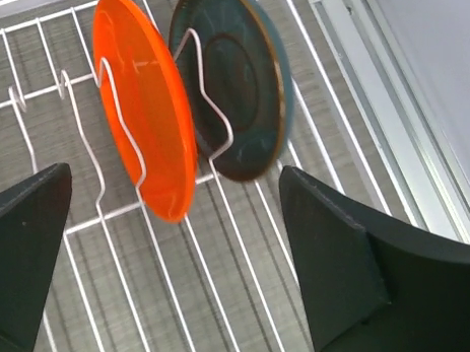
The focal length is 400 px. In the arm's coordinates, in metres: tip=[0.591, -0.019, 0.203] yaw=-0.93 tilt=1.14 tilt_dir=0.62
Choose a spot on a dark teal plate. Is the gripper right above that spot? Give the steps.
Dark teal plate: at (247, 76)
Where the gripper would land: (167, 198)
Offset right in the image ≈ 0.051 m
Offset up in the image ≈ 0.078 m
Image right, in the arm's axes = (cos(yaw), sin(yaw)) = (cos(-0.93), sin(-0.93)) = (0.598, -0.802)
Image up, in the arm's axes = (-sin(yaw), cos(yaw)) = (0.802, 0.598)
Move = offset right × image right + offset up × image up = 0.051 × (0.598, -0.802) + 0.078 × (0.802, 0.598) = (0.093, 0.006) m
Goal = tip + move = (0.591, -0.019) + (0.093, 0.006) = (0.684, -0.013) m
Length of the move = √(0.093² + 0.006²) = 0.093 m
Lined up (within 0.02 m)? 0.093 ≥ 0.02, so no
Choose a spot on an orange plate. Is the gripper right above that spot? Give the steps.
Orange plate: at (152, 96)
Where the gripper would land: (167, 198)
Offset right in the image ≈ -0.011 m
Offset up in the image ≈ 0.064 m
Image right, in the arm's axes = (cos(yaw), sin(yaw)) = (cos(-0.93), sin(-0.93)) = (0.598, -0.802)
Image up, in the arm's axes = (-sin(yaw), cos(yaw)) = (0.802, 0.598)
Move = offset right × image right + offset up × image up = -0.011 × (0.598, -0.802) + 0.064 × (0.802, 0.598) = (0.045, 0.047) m
Goal = tip + move = (0.591, -0.019) + (0.045, 0.047) = (0.636, 0.028) m
Length of the move = √(0.045² + 0.047²) = 0.065 m
Lined up (within 0.02 m)? 0.065 ≥ 0.02, so no
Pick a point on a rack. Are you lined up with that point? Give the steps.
Rack: at (200, 291)
Where the gripper would land: (167, 198)
Offset right in the image ≈ 0.029 m
Offset up in the image ≈ -0.067 m
Image right, in the arm's axes = (cos(yaw), sin(yaw)) = (cos(-0.93), sin(-0.93)) = (0.598, -0.802)
Image up, in the arm's axes = (-sin(yaw), cos(yaw)) = (0.802, 0.598)
Move = offset right × image right + offset up × image up = 0.029 × (0.598, -0.802) + (-0.067) × (0.802, 0.598) = (-0.036, -0.063) m
Goal = tip + move = (0.591, -0.019) + (-0.036, -0.063) = (0.555, -0.082) m
Length of the move = √((-0.036)² + (-0.063)²) = 0.073 m
Lined up (within 0.02 m)? 0.073 ≥ 0.02, so no
